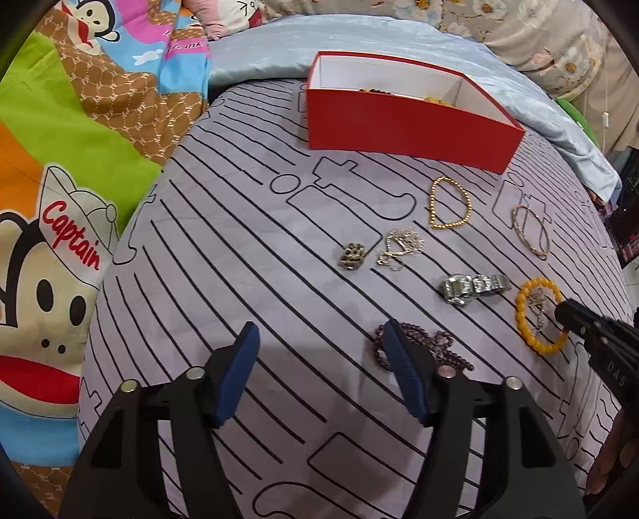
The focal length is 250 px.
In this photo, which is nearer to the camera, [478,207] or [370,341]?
[370,341]

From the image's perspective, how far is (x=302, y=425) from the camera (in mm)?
115

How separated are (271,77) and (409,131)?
0.28 meters

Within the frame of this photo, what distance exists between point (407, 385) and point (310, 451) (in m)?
0.08

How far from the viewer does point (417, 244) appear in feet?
0.56

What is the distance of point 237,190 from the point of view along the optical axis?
0.20 meters

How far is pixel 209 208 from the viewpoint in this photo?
18.6 centimetres

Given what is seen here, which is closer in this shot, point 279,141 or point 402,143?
point 402,143

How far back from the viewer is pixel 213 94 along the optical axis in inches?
13.08

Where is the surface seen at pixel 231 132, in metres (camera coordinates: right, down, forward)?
(-0.101, -0.147, 0.244)

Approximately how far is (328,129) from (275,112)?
0.362 feet

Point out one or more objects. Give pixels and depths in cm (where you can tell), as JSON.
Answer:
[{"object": "red box", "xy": [399, 119], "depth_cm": 18.4}, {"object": "dark purple bead chain", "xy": [447, 347]}, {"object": "silver chain", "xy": [399, 243]}, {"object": "thin gold bangle", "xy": [519, 231]}, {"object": "yellow bead bracelet", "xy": [523, 315]}, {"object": "small brooch", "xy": [351, 256], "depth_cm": 15.5}]

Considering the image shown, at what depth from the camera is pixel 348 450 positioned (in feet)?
0.35

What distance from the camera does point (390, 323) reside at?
109 mm

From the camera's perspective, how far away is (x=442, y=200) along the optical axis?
191 mm

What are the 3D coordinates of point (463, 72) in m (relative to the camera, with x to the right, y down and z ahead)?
(0.301, -0.390, 0.332)

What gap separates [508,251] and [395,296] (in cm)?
12.1

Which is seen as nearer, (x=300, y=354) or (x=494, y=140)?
(x=300, y=354)
